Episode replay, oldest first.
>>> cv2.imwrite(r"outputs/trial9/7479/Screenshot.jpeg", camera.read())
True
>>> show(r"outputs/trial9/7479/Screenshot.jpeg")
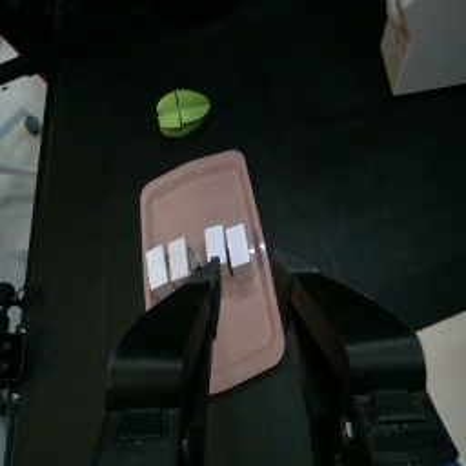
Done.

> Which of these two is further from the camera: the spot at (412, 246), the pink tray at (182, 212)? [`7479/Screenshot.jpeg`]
pink tray at (182, 212)
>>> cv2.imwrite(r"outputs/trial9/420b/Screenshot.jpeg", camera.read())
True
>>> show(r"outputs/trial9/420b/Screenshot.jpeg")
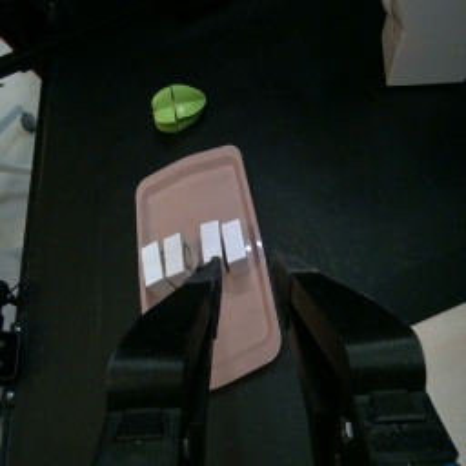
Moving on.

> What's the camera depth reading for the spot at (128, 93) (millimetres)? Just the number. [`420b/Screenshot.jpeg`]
435
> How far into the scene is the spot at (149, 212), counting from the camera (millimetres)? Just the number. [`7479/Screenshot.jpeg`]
351
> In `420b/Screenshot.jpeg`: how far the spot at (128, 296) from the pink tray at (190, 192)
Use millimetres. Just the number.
114
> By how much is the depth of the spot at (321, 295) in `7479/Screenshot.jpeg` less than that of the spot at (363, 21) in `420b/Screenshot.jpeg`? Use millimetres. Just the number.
296
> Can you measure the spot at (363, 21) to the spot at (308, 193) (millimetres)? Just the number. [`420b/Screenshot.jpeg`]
226
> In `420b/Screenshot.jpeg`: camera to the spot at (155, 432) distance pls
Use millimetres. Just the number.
67
